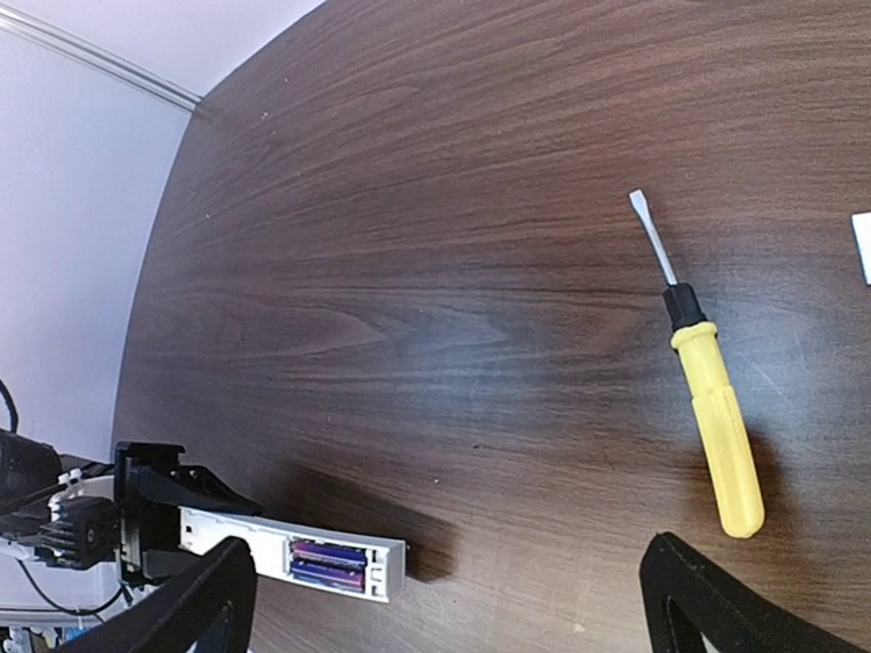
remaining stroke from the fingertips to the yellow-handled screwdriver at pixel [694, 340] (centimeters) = 7.6
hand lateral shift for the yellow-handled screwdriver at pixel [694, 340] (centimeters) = 9.1 right
